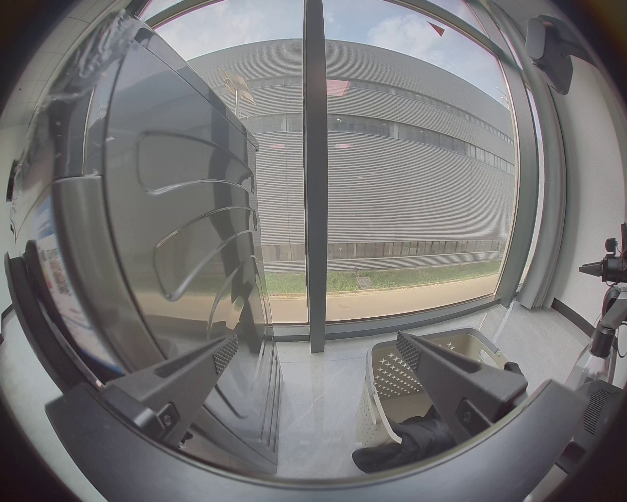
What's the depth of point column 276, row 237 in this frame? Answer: The z-distance from the camera to point column 276, row 237 is 698 millimetres.
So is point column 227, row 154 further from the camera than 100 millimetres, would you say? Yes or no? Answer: Yes.
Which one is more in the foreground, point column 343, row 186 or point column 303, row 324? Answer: Looking at point column 343, row 186 and point column 303, row 324, the camera sits closer to point column 343, row 186.
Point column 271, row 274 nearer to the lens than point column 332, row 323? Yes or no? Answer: Yes.
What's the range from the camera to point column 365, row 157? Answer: Point column 365, row 157 lies at roughly 628 millimetres from the camera.
